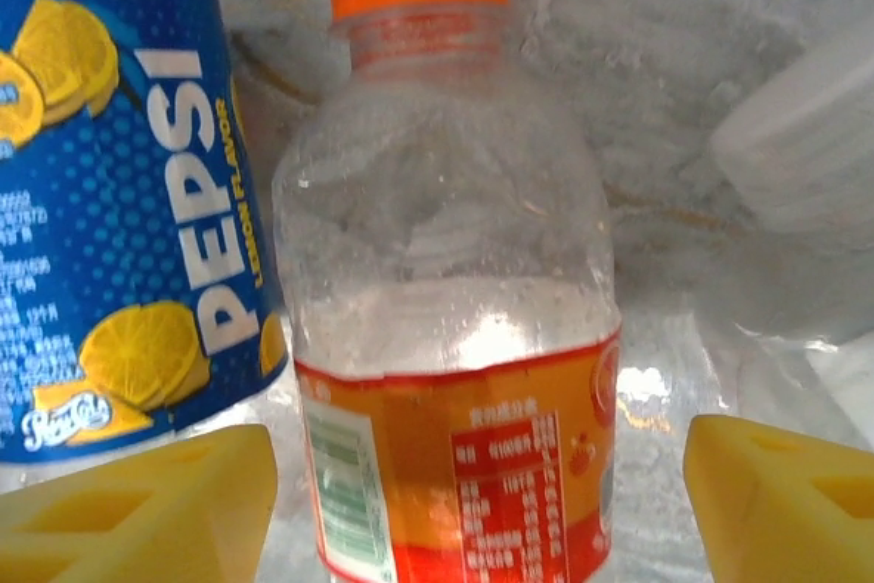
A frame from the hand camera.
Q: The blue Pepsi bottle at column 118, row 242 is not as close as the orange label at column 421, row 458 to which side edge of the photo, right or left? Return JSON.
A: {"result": "right"}
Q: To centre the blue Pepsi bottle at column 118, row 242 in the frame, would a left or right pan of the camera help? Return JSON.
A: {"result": "left"}
